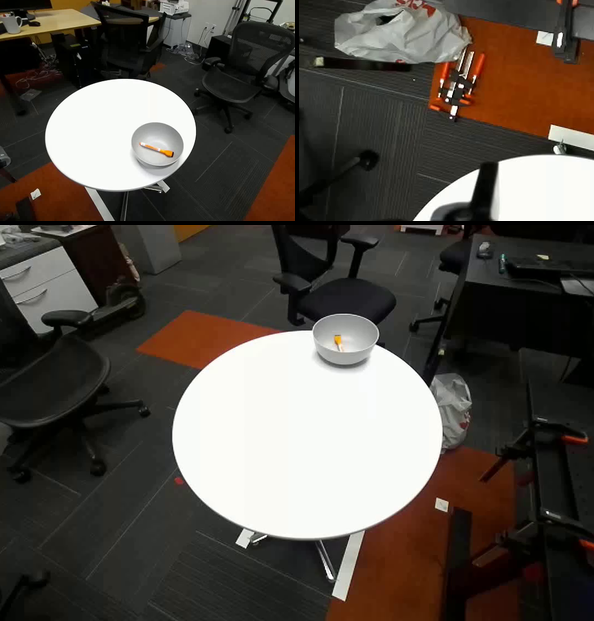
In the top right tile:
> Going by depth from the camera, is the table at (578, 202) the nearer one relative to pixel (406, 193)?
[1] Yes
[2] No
1
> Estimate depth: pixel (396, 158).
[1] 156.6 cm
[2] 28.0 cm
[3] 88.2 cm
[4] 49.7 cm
1
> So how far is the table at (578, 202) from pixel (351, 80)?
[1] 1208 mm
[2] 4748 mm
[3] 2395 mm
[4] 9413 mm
1
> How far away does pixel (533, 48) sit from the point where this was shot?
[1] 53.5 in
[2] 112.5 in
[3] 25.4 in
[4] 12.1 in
1
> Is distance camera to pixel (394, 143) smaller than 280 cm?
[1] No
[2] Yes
2
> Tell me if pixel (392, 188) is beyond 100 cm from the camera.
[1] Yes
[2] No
1
